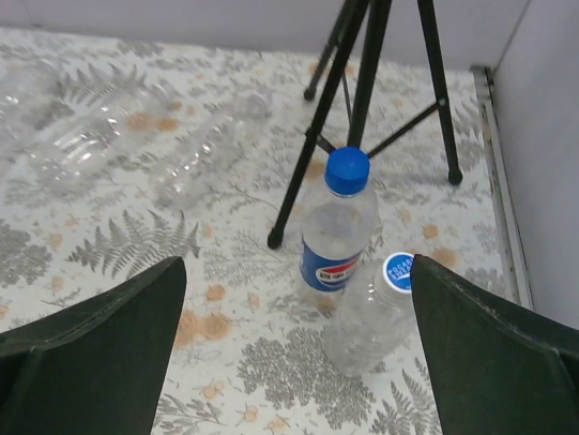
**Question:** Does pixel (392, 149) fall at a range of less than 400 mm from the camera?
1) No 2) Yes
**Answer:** 1

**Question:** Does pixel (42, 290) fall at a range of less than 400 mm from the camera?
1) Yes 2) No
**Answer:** 2

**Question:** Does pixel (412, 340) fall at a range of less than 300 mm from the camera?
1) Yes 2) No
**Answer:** 2

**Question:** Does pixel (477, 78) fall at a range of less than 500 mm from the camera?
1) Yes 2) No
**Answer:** 2

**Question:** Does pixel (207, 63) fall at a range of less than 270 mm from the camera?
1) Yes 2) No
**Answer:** 2

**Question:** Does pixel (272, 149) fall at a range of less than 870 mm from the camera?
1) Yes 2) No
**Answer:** 1

